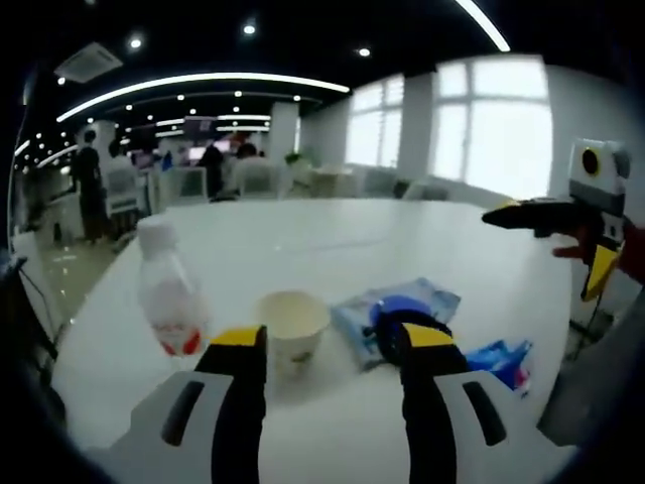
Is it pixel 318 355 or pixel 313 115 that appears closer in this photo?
pixel 318 355

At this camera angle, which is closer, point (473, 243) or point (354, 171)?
point (473, 243)

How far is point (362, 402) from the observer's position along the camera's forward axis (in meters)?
0.17

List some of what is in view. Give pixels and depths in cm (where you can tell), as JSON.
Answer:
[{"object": "paper cup", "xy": [290, 325], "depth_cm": 17.5}, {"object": "white table", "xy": [353, 237], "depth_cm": 63.6}, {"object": "red label", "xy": [190, 341], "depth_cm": 13.2}, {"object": "blue pouch", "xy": [403, 303], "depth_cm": 32.6}, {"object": "small blue packet", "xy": [504, 361]}]

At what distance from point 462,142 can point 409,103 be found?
3.861 feet

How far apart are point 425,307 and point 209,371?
33.7cm

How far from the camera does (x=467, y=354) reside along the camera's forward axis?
0.22 meters

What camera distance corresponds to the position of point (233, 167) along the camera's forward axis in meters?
1.97

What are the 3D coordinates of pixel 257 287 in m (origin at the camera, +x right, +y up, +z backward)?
(-0.128, -0.088, -0.352)

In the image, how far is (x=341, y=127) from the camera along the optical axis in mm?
4507

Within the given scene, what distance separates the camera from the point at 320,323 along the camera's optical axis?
183 millimetres

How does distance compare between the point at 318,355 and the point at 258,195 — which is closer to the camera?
the point at 318,355

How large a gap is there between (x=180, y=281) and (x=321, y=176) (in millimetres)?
3441

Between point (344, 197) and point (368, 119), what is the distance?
181.8 centimetres

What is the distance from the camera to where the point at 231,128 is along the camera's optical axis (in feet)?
16.26

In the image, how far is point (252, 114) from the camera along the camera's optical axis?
5.10 metres

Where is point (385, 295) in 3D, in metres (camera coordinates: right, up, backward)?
(0.091, -0.097, -0.340)

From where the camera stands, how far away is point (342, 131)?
4488 mm
